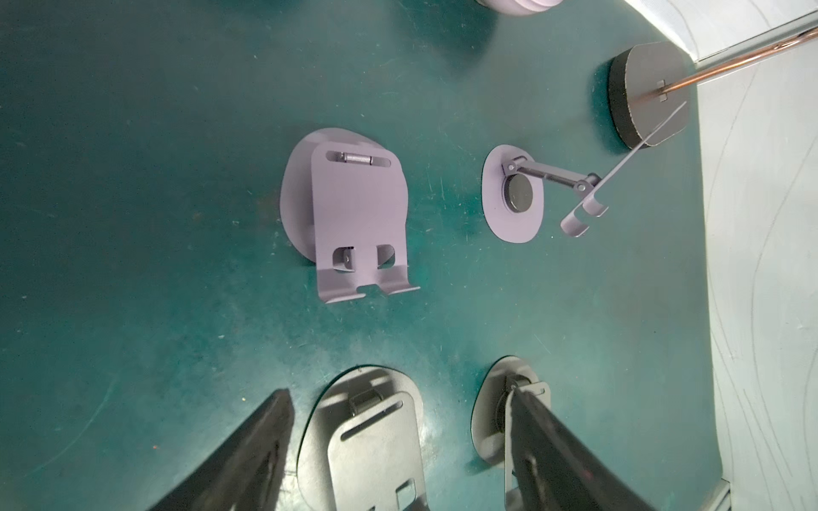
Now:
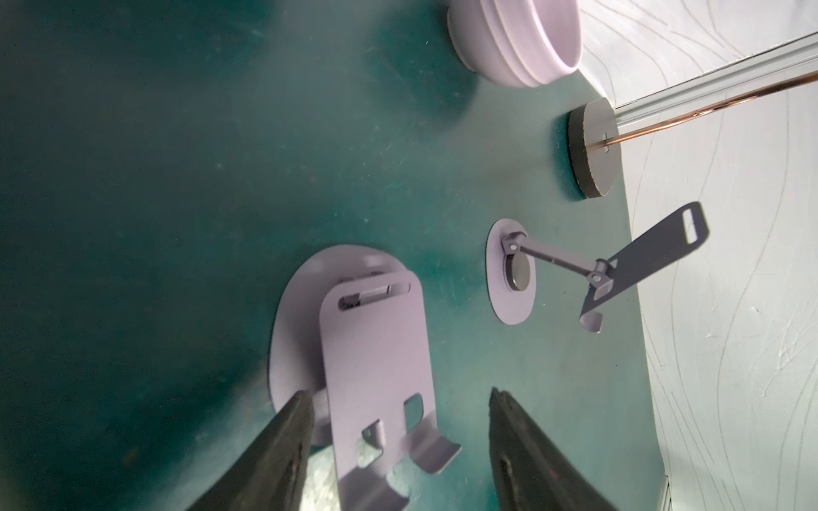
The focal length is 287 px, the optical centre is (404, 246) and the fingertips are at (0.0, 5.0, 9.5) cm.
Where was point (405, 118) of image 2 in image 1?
[406, 41]
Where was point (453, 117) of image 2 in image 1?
[457, 44]
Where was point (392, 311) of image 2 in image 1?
[373, 174]
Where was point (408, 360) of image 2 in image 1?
[383, 216]
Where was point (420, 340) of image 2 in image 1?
[396, 206]
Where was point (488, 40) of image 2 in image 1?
out of view
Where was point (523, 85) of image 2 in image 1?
[526, 11]
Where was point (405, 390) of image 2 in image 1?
[379, 238]
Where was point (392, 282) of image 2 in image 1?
[375, 155]
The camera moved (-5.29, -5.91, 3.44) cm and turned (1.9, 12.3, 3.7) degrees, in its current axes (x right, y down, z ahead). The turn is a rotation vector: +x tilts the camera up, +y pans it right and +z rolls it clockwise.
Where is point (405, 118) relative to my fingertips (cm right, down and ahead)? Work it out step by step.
In image 1: (406, 41)
Lens distortion: small
Corrected for the turn = (406, 41) rotated by (-1.9, -12.3, -3.7) degrees = (331, 52)
Disparity in x = 331 - 405 = -74 px
Pixels from centre = 331 - 404 = -73 px
Depth = (focal length · move right - pixels from centre · move ahead) / disparity = (287 · (-5.29) - (-73) · 3.44) / (-74) = (-1518.23 - (-251.12)) / (-74) = -1267.11 / (-74) = 17.1 cm
Right of the camera ≈ 0.1 cm
Down from the camera ≈ -7.2 cm
From the fingertips = (right, down, depth) - fingertips = (0.1, -7.2, 17.1) - (0.0, 5.0, 9.5) = (0.1, -12.2, 7.6) cm
Between the fingers? no
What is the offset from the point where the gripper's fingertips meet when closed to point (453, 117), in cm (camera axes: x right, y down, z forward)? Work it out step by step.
In image 1: (457, 44)
Lens distortion: small
Corrected for the turn = (457, 44) rotated by (-1.9, -12.3, -3.7) degrees = (382, 59)
Disparity in x = 382 - 453 = -71 px
Pixels from centre = 382 - 404 = -22 px
Depth = (focal length · move right - pixels from centre · move ahead) / disparity = (287 · (-5.29) - (-22) · 3.44) / (-71) = (-1518.23 - (-75.68)) / (-71) = -1442.55 / (-71) = 20.3 cm
Right of the camera ≈ 3.5 cm
Down from the camera ≈ -8.6 cm
From the fingertips = (right, down, depth) - fingertips = (3.5, -8.6, 20.3) - (0.0, 5.0, 9.5) = (3.5, -13.6, 10.8) cm
Between the fingers? no
